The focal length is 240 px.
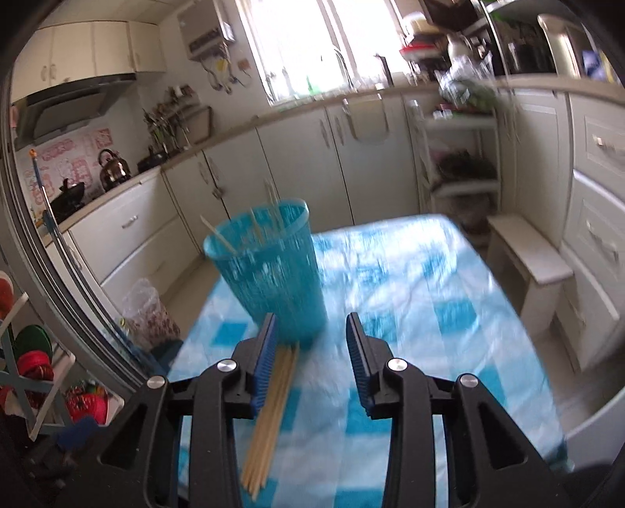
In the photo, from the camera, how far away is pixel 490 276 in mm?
289

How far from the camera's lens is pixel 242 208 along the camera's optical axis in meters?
1.370

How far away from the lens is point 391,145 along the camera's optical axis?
101.2cm

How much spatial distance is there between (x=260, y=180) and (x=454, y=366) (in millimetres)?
1259

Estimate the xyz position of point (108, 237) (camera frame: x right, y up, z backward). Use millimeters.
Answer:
(-1071, 126, -913)

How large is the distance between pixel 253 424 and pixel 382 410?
220mm

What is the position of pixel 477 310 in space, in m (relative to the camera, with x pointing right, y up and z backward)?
(0.216, -0.063, -0.257)

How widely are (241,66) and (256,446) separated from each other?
6.609ft

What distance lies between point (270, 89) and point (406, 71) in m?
0.976

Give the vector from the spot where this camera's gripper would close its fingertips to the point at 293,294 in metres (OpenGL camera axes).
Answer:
(-0.022, 0.001, -0.132)

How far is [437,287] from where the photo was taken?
31.7 centimetres

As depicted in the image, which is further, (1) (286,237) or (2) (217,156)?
(2) (217,156)

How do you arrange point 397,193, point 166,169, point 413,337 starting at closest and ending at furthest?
1. point 413,337
2. point 397,193
3. point 166,169

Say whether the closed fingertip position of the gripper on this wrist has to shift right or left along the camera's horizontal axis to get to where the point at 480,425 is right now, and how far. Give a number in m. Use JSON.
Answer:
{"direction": "right", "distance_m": 0.046}

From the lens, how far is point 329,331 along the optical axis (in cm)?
31.3

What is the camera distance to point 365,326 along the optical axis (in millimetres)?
304

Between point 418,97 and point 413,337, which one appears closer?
point 413,337

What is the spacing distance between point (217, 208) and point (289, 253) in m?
1.333

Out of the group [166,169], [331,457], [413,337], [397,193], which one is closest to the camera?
[331,457]

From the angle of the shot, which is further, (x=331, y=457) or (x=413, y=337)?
(x=413, y=337)

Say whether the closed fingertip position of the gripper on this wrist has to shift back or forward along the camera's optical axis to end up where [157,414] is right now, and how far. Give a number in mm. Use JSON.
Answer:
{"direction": "back", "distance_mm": 80}

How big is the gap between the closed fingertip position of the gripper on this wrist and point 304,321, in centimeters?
16.7

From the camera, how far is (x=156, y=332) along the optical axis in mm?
908

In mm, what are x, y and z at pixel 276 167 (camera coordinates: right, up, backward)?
(-192, 499, -1190)

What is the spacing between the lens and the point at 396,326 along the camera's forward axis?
288mm

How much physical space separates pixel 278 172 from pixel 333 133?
1.192 ft

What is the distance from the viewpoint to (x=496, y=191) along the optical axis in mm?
808
